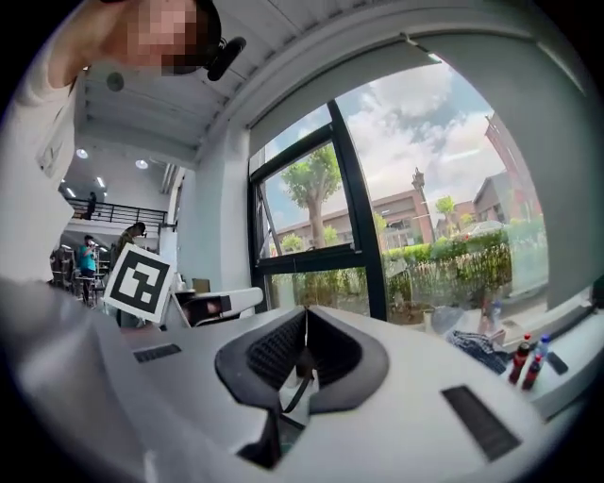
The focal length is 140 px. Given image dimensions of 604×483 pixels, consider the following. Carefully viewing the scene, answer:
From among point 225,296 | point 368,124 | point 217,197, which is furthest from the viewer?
point 217,197

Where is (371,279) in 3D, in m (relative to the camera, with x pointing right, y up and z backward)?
(0.290, -0.193, -0.602)

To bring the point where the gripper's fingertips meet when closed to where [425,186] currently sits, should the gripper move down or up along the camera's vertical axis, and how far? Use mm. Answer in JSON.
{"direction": "up", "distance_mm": 278}

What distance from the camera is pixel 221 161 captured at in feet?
3.633

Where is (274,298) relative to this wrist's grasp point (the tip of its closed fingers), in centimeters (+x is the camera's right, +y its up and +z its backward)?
(-27.5, -47.0, -103.6)

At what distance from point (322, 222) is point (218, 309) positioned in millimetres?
778

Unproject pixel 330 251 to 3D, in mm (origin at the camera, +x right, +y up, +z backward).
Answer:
(126, -76, -758)

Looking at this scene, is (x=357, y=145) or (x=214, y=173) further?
(x=214, y=173)

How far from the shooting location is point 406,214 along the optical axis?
0.561 metres

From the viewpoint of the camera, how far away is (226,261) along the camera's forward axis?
95.3 cm

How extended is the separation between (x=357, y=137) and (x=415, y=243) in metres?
0.638

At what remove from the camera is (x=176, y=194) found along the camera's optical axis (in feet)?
13.900

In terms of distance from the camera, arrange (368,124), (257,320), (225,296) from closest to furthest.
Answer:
(257,320) → (225,296) → (368,124)

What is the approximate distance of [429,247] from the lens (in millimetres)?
504

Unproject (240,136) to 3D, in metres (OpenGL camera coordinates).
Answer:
(-0.712, 1.072, -1.244)

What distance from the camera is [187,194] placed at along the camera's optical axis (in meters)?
2.023

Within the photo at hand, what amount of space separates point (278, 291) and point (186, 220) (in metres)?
1.923

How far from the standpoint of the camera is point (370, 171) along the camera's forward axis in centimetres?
64.7

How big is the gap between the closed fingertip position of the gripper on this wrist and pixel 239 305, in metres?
0.094

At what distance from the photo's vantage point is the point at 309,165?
0.947m

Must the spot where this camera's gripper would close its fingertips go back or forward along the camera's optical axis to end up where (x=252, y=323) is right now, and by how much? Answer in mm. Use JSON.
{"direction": "back", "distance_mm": 33}

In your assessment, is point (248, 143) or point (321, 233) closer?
point (321, 233)

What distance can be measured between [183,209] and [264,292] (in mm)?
2316

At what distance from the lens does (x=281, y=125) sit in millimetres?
1007

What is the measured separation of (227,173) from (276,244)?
0.763 meters

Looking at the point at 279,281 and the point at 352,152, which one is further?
the point at 279,281

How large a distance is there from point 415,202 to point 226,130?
173.4cm
